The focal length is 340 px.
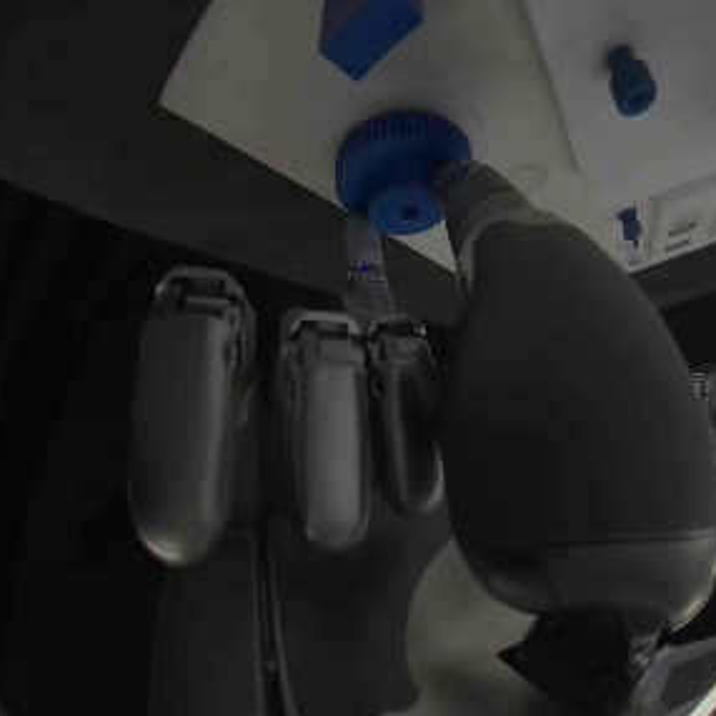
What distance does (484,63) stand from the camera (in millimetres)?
87

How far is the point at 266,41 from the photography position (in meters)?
0.083

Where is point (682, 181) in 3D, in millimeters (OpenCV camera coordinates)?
(198, -81, 129)

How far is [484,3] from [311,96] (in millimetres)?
64

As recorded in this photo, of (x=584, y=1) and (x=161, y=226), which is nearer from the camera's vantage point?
(x=584, y=1)

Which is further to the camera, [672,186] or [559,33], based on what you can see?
[672,186]

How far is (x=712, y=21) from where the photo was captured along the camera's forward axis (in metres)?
0.038

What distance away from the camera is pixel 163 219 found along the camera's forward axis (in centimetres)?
17.9

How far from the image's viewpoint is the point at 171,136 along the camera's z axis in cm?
12.4

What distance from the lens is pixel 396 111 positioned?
0.363ft

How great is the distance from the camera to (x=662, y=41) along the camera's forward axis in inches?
2.00

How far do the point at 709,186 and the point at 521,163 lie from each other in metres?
0.145

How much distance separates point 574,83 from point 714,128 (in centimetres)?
8.3

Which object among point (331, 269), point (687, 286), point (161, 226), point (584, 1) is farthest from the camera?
point (687, 286)

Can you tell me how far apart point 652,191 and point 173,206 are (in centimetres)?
28.9

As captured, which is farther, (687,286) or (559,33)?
(687,286)

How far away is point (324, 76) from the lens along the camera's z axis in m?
0.096

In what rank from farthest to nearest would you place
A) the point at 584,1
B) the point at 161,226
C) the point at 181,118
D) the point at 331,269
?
1. the point at 331,269
2. the point at 161,226
3. the point at 181,118
4. the point at 584,1

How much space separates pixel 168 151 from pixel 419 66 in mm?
115

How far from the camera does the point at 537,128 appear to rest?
0.112 meters

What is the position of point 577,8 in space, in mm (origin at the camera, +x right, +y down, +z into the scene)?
(52, -70, 52)

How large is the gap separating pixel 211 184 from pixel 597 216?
9.15 inches

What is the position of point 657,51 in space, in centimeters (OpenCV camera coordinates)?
(8.7, -7.2, 5.4)
